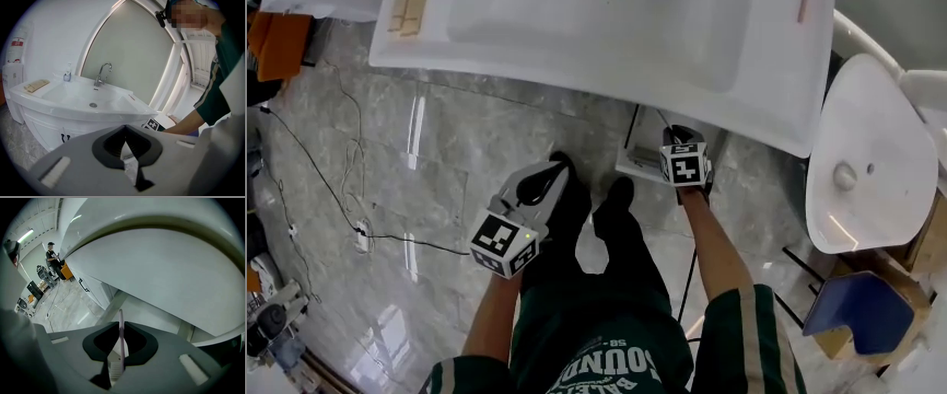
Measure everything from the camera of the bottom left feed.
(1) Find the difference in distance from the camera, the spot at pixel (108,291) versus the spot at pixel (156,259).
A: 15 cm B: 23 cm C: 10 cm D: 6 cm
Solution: A
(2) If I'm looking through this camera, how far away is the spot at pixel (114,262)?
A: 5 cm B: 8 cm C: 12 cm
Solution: B
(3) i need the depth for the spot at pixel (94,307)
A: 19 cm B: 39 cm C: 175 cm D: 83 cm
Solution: D
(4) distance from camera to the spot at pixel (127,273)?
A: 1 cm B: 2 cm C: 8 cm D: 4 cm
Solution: C
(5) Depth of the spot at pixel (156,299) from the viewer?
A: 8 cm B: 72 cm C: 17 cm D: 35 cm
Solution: A
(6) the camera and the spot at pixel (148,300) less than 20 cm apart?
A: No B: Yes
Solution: B
